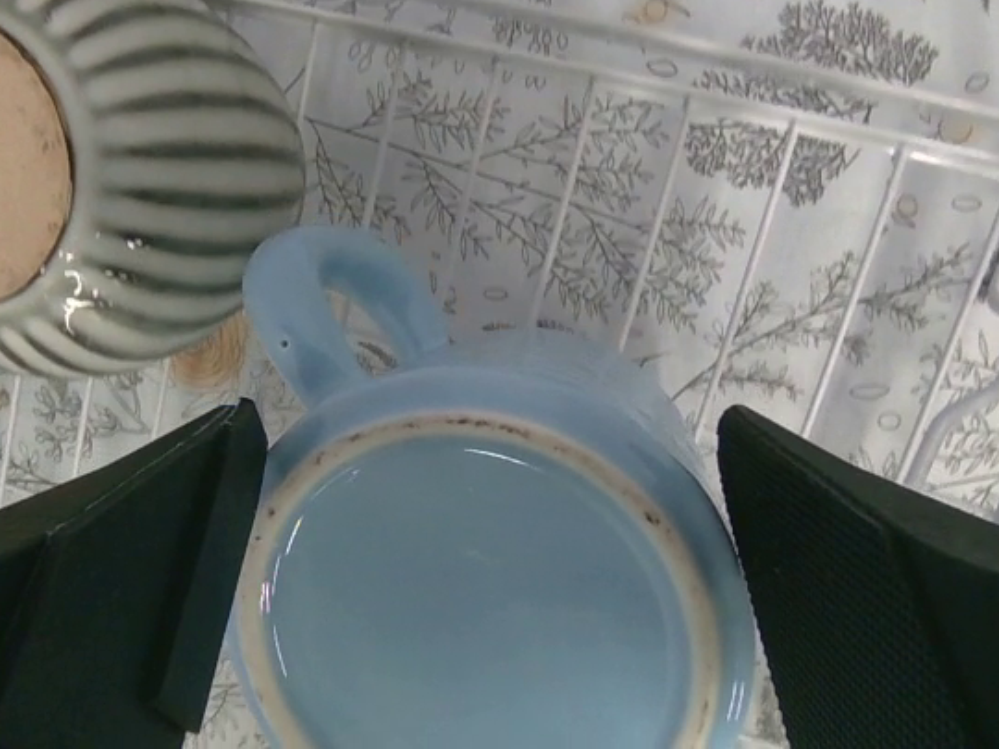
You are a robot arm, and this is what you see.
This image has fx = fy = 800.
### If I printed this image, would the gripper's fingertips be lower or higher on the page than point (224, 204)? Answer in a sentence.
In the image, the gripper's fingertips appear lower than point (224, 204).

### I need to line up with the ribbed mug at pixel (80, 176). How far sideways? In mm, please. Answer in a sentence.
The TCP must translate sideways to align with the ribbed mug at pixel (80, 176), by 80mm left.

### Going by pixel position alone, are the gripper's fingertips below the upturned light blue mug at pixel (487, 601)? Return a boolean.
False.

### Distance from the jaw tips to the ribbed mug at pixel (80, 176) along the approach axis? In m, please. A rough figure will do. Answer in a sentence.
The fingertips would come level with the ribbed mug at pixel (80, 176) after a forward move of 0.04m.

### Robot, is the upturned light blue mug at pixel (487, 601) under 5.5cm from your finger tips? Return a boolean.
True

